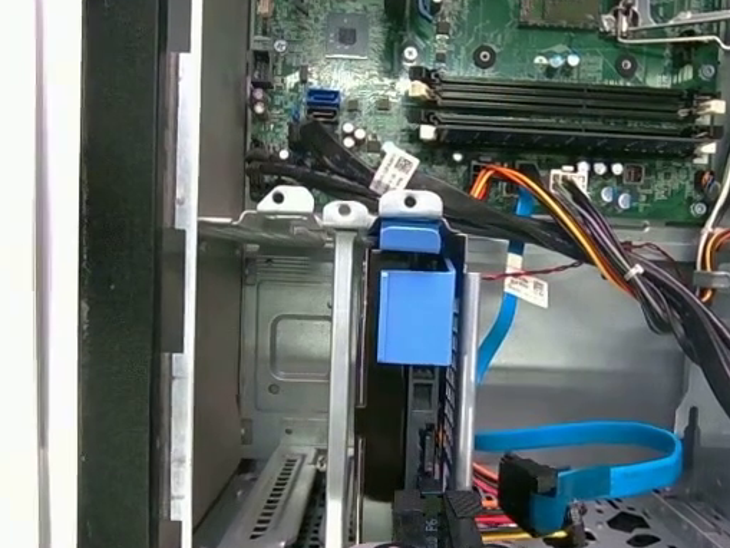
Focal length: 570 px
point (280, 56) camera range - 298 mm.
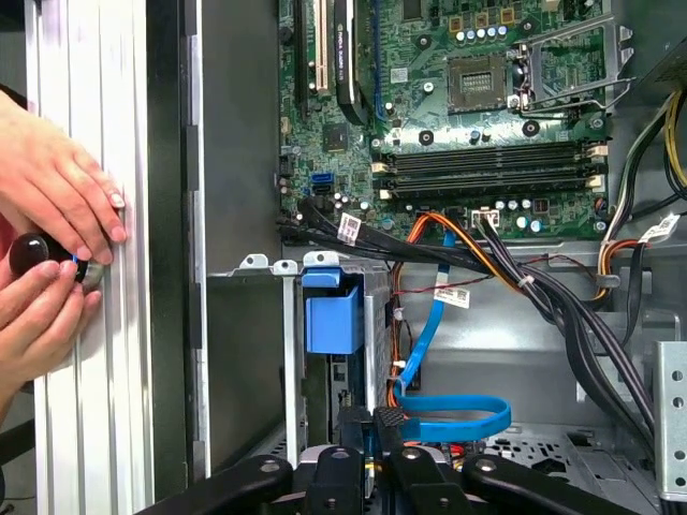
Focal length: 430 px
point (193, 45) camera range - 207 mm.
